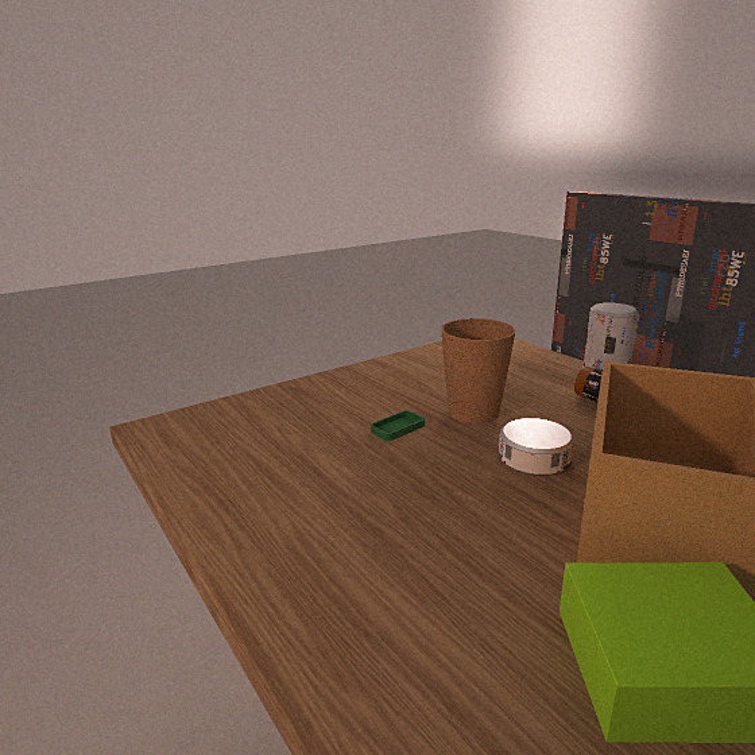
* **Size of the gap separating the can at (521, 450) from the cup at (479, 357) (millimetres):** 58
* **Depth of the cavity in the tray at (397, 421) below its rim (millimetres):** 8
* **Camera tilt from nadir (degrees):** 68
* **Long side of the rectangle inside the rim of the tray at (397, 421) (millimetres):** 64
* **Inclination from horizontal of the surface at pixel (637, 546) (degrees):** 90
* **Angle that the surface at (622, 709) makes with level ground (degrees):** 90
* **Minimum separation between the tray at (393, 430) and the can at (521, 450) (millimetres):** 111
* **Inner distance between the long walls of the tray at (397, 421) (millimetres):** 34
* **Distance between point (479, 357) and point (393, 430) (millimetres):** 147
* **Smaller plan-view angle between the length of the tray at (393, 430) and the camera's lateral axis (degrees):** 40
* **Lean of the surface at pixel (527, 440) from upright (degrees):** 89
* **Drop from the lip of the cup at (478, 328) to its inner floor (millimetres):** 114
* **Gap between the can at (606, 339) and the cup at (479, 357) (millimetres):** 152
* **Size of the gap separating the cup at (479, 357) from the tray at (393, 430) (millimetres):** 44
